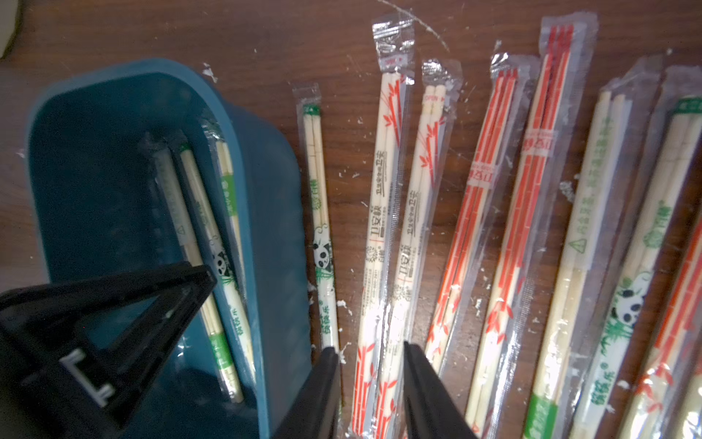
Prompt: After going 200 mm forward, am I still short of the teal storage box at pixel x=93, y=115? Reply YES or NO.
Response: NO

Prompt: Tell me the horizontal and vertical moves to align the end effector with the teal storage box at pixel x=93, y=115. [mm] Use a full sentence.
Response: Aligning the claw with the teal storage box at pixel x=93, y=115 in the tool frame takes 167 mm left and 76 mm up.

